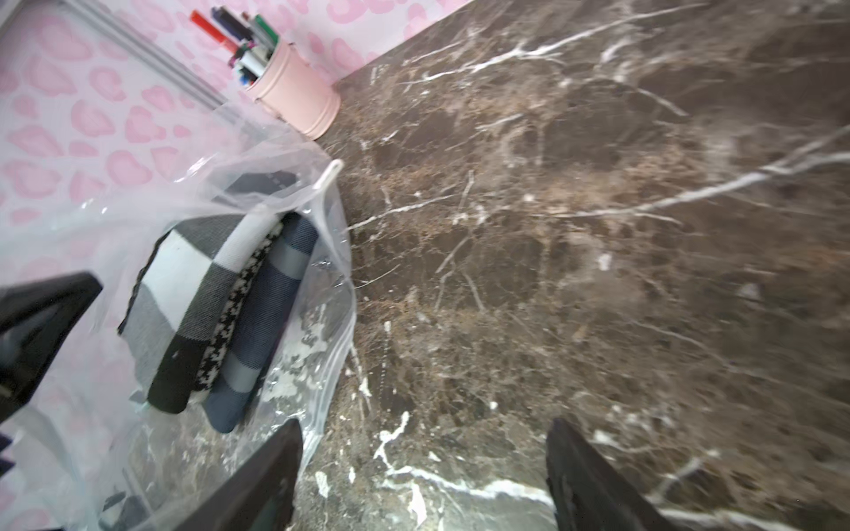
- What is the projected distance from the fingertips to the folded blanket at (220, 294) along the approach direction?
- around 21.1 centimeters
- Looking at the image, is the folded blanket at (220, 294) situated on the gripper's left or right?
- left
